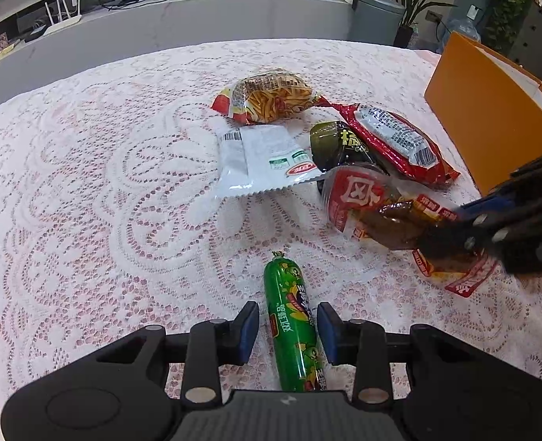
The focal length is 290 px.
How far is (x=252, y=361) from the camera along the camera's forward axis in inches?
5.83

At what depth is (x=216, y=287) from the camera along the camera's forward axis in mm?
173

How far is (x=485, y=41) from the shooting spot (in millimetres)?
1613

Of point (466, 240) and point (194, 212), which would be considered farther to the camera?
point (194, 212)

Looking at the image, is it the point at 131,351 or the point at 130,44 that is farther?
the point at 130,44

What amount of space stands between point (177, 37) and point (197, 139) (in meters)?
1.259

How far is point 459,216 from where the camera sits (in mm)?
147

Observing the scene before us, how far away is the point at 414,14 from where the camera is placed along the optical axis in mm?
1349

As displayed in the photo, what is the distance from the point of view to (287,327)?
137 millimetres

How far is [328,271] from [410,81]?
370 millimetres

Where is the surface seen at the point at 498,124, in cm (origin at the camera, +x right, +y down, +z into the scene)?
(22.2, -10.0, 21.5)

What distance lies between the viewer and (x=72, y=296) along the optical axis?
0.157 m

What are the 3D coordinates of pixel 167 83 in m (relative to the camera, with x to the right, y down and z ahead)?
(-0.126, -0.165, 0.312)

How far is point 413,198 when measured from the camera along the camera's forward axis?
160 mm

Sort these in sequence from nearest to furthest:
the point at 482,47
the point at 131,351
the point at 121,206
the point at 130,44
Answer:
1. the point at 131,351
2. the point at 121,206
3. the point at 482,47
4. the point at 130,44

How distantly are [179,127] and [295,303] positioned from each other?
20.1 cm

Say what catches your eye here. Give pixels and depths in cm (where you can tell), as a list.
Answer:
- lace-covered table (89, 173)
- white router (64, 23)
- long grey counter (177, 19): 107.0 cm
- green foil sausage stick (293, 327): 13.7 cm
- orange box (483, 114): 23.6 cm

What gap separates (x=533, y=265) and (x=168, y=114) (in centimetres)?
31.1
